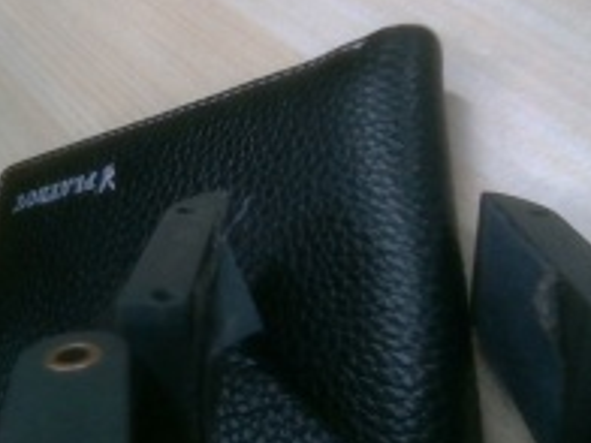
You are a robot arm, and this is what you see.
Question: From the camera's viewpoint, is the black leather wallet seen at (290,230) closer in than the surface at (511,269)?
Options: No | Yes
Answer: No

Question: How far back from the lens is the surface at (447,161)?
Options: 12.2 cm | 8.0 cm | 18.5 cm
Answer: 12.2 cm

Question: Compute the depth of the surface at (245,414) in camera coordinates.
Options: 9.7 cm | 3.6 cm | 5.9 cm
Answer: 9.7 cm

